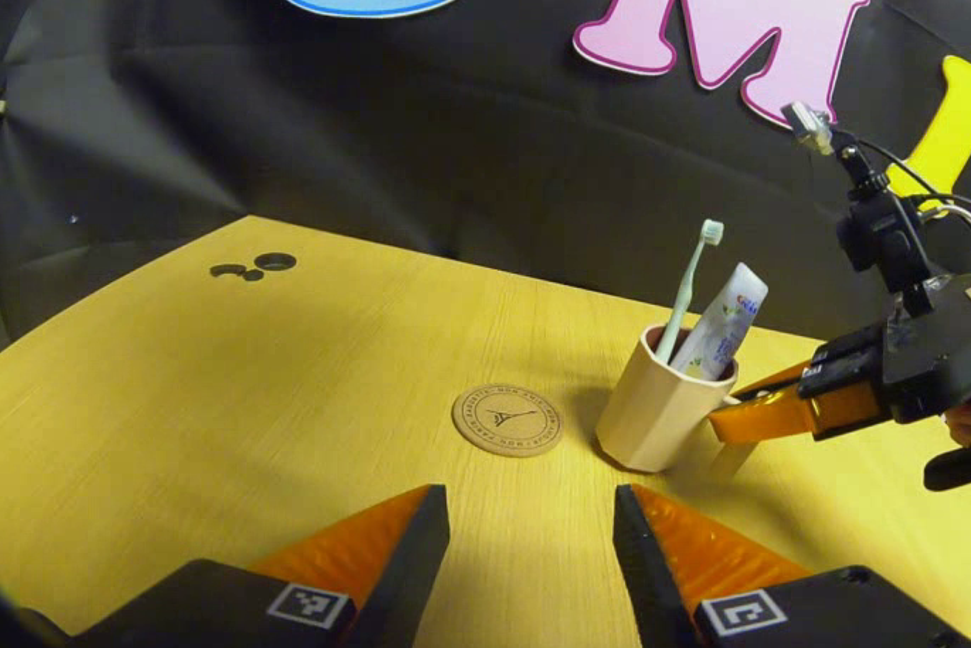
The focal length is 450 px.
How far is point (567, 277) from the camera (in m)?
0.615
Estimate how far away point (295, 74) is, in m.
0.440
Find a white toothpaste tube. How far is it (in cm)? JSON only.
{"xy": [702, 360], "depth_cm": 29.6}
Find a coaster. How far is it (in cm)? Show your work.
Location: (506, 417)
Edges: (452, 408), (560, 432)
Span in the image = √((560 - 452)² + (432 - 408)²) = 111 px
Physical span ≈ 8.7 cm
Distance = focal length × physical span / span in the image = 450 × 8.7 / 111 = 35.3 cm
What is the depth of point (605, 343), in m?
0.497
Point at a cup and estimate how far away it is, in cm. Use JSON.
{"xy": [658, 406], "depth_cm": 29.0}
